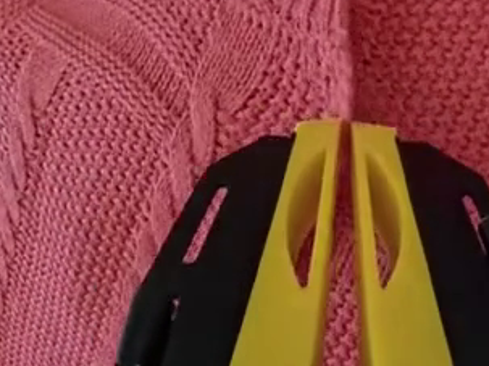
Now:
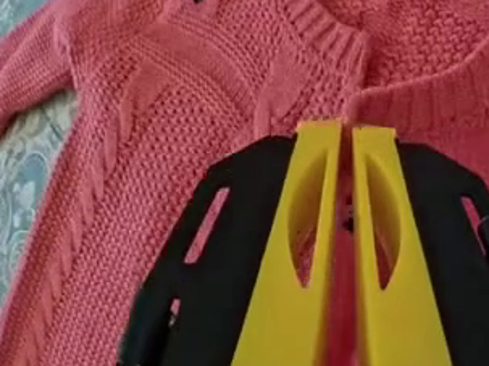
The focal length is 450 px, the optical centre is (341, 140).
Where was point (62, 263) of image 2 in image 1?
out of view
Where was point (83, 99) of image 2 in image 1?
out of view
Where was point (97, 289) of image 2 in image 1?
[33, 331]
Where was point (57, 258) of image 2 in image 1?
out of view
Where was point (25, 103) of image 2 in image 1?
out of view
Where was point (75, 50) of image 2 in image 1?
out of view
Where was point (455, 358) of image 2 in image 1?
on the gripper
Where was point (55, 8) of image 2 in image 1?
out of view
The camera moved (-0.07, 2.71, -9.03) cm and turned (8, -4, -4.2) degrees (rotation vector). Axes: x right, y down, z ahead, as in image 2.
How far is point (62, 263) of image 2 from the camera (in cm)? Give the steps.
Match in image 1: out of view, so can't triangulate
Estimated depth ~ 36.5 cm
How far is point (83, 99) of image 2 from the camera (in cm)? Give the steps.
Match in image 1: out of view, so can't triangulate
Estimated depth ~ 37.2 cm
